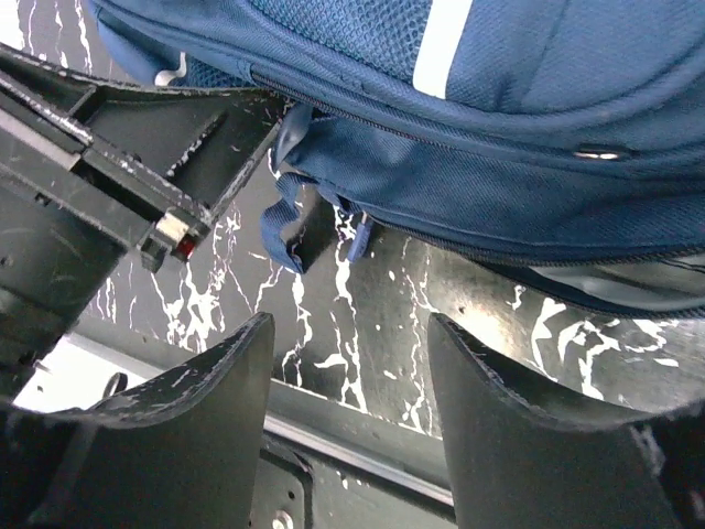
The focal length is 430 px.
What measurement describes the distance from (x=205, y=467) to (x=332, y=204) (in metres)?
0.17

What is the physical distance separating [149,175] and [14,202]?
0.04 meters

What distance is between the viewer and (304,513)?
27.0 centimetres

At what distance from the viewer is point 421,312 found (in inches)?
8.51

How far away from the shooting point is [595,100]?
3.54 inches

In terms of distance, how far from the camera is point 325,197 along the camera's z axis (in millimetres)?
227

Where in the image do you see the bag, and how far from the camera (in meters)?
[517, 121], 0.101 meters

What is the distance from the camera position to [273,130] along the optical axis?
0.19 metres

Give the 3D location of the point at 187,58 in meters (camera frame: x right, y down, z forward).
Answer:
(-0.082, -0.102, 0.208)

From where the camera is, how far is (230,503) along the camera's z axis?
96 millimetres

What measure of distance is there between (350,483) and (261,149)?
0.19m

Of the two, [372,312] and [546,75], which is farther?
[372,312]

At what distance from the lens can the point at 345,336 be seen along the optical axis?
0.24m

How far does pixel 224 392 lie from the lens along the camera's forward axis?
92 mm

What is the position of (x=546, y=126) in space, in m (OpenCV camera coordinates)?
(0.044, -0.033, 0.098)

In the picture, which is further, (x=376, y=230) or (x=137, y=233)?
(x=376, y=230)

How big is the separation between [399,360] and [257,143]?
12.8cm

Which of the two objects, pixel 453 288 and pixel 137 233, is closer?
pixel 137 233
